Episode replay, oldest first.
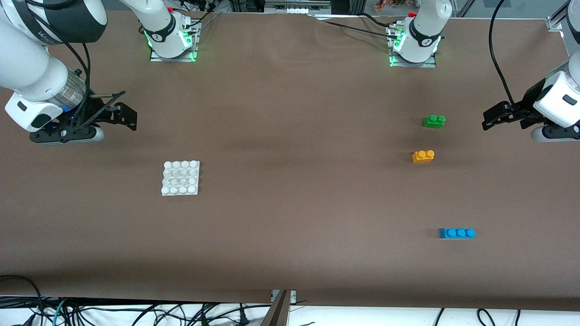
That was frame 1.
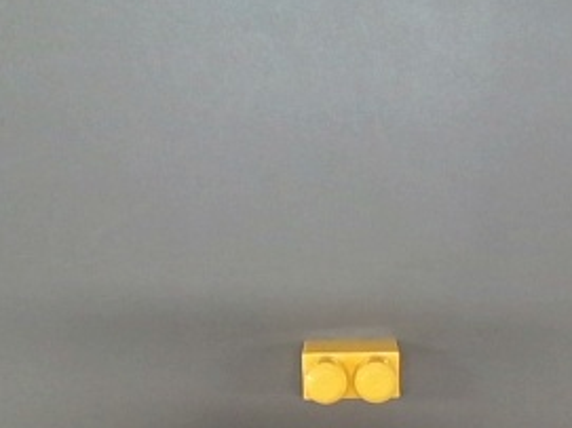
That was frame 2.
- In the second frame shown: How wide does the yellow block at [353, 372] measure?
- Somewhere near 4 centimetres.
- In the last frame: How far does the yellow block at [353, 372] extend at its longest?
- Around 6 centimetres, longest side.
